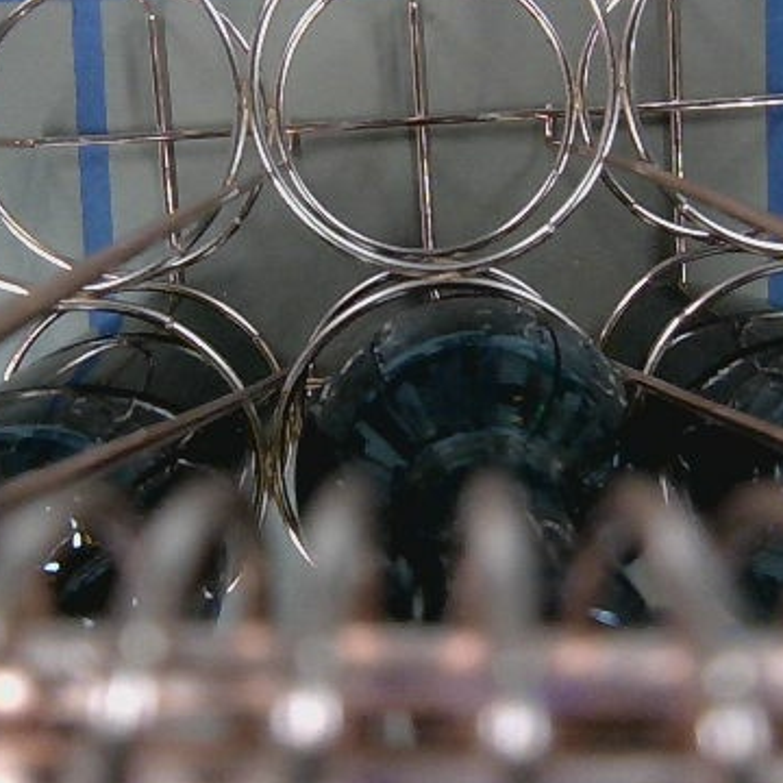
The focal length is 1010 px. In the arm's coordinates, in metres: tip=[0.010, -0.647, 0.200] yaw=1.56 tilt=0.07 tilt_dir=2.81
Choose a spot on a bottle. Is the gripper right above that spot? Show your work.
Bottle: pixel (473, 383)
Spot straight below the gripper: (450, 449)
Gap right in the image: about -0.002 m
Gap up in the image: about 0.042 m
Image right, in the arm's axes = (cos(yaw), sin(yaw)) = (cos(1.56), sin(1.56)) = (0.011, 1.000)
Image up, in the arm's axes = (-sin(yaw), cos(yaw)) = (-1.000, 0.011)
Move = gap right * image right + gap up * image up = -0.002 * (0.011, 1.000) + 0.042 * (-1.000, 0.011) = (-0.042, -0.002) m
New position = tip + move = (0.010, -0.647) + (-0.042, -0.002) = (-0.032, -0.649) m
Length of the move = sqrt((-0.042)^2 + (-0.002)^2) = 0.042 m
Lined up (within 0.02 m)? 0.042 >= 0.02, so no
